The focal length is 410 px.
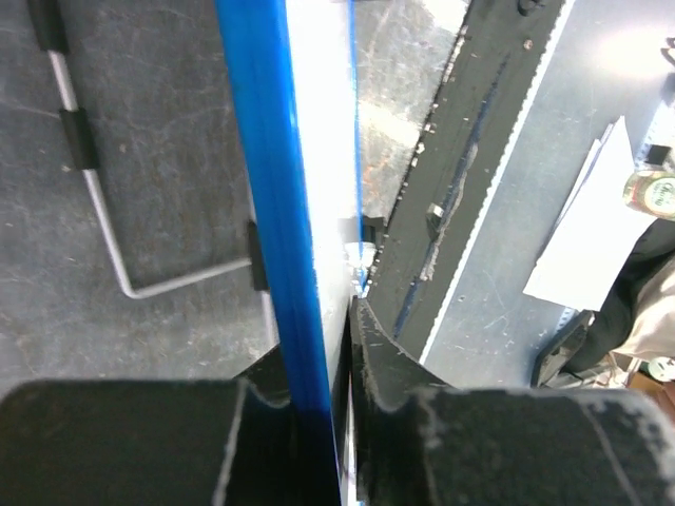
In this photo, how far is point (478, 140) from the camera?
365 mm

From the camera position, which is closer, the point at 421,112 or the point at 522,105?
the point at 421,112

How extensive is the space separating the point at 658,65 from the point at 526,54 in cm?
32.6

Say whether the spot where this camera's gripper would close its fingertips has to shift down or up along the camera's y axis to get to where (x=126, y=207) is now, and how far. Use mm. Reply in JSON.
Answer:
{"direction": "up", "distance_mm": 43}

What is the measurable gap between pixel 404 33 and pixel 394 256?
0.169 metres

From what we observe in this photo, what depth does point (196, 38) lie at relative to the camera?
0.659 feet

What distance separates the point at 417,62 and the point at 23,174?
246 mm

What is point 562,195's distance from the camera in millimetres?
509

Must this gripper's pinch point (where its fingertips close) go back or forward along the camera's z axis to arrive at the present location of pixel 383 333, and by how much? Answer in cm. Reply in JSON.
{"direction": "back", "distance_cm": 4.0}

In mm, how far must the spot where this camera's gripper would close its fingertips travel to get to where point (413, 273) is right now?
237

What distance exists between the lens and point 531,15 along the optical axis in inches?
13.68

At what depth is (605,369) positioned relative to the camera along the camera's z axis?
36.27 inches

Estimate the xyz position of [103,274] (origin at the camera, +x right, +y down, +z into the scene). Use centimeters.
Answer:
(-12.5, 1.1, 21.3)

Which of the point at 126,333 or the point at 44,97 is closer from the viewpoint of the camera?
the point at 44,97

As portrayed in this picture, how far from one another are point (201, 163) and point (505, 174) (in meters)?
0.304

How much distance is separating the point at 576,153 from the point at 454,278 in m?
0.232

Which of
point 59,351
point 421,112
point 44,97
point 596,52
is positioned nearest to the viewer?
point 44,97

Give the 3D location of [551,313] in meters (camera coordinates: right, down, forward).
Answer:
(0.315, 0.091, 0.625)

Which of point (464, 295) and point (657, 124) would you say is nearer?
point (464, 295)

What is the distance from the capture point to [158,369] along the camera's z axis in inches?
9.93

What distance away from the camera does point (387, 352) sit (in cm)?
9.5

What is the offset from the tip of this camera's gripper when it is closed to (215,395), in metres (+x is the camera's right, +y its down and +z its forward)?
(-0.010, -0.006, -0.109)

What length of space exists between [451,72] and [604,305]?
2.568 feet

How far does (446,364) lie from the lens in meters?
0.475

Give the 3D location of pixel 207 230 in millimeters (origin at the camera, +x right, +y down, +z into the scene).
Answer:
(-79, -14, 240)

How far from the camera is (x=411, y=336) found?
410 millimetres

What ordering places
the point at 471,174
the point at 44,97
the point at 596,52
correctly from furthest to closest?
the point at 596,52
the point at 471,174
the point at 44,97
